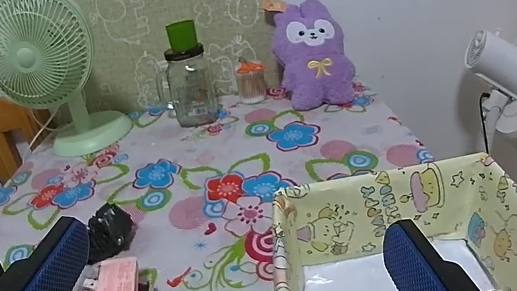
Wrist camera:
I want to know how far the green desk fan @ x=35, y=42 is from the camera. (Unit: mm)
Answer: Roughly 511 mm
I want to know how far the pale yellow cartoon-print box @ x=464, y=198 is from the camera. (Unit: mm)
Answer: Roughly 276 mm
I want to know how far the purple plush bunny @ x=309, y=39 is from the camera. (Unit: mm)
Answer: Roughly 644 mm
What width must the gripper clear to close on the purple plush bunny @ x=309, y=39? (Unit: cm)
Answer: Roughly 11.9 cm
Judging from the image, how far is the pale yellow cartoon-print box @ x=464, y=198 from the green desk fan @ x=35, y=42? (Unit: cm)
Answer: Roughly 60.4 cm
